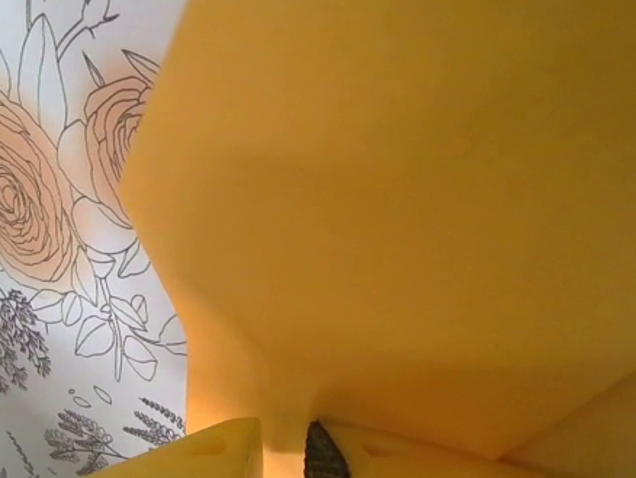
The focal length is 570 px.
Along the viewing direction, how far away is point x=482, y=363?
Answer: 7.1 centimeters
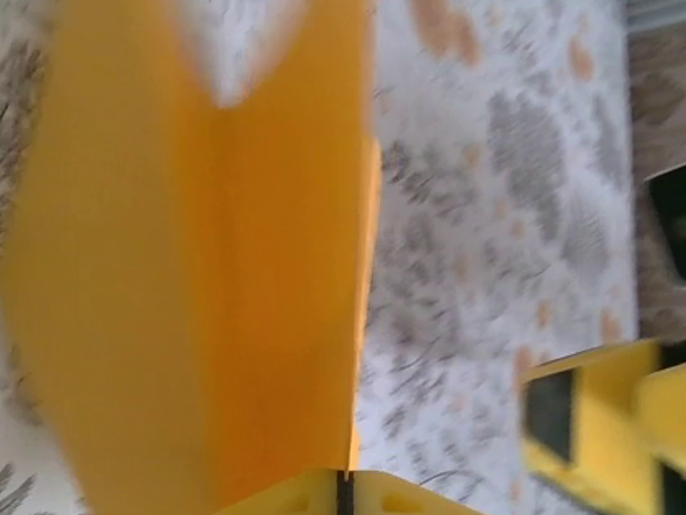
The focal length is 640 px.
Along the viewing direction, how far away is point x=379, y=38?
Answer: 28.0 centimeters
